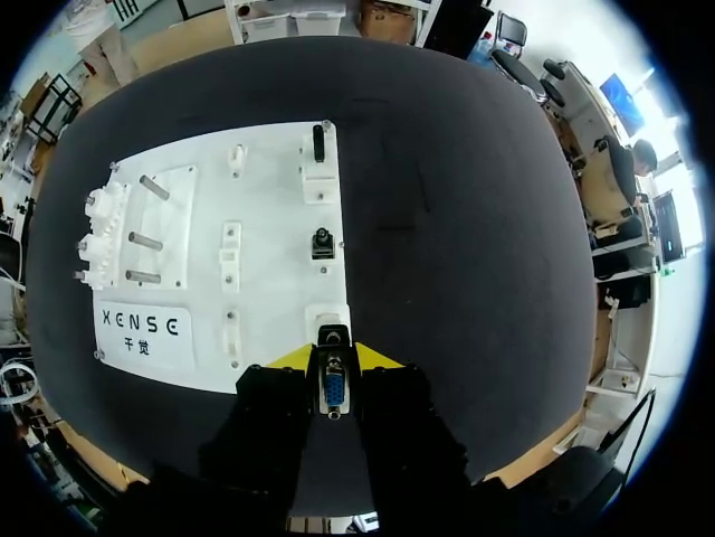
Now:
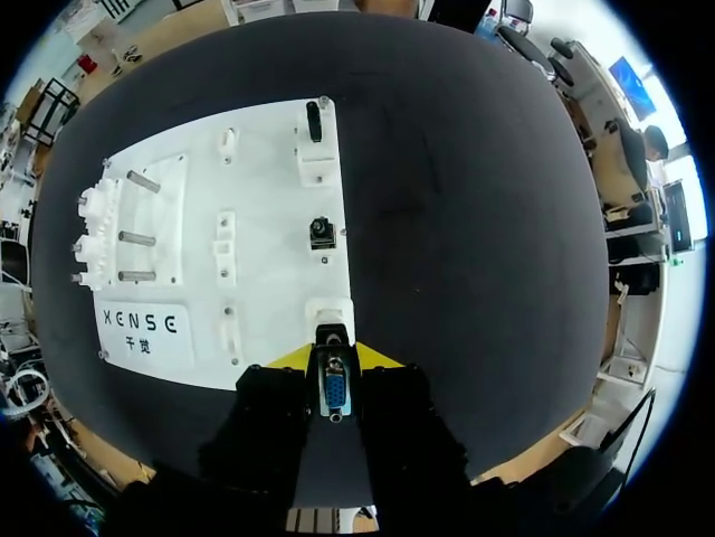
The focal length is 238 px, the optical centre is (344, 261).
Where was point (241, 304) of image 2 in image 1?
[244, 309]
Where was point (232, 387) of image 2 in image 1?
[232, 389]
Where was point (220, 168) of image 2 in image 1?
[228, 181]
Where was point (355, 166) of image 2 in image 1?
[353, 185]
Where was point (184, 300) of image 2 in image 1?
[187, 303]
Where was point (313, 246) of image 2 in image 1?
[314, 256]
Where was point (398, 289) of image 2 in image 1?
[391, 299]
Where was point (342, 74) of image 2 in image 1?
[343, 99]
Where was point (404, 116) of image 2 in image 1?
[399, 140]
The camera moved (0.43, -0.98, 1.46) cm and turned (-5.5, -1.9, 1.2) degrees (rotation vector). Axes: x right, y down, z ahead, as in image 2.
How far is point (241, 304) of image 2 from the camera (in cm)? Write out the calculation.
In image 1: (244, 309)
Lens distortion: too large to triangulate
Depth ~ 16.7 cm
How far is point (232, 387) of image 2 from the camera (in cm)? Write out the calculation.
In image 1: (232, 389)
Lens distortion: too large to triangulate
Depth ~ 16.3 cm
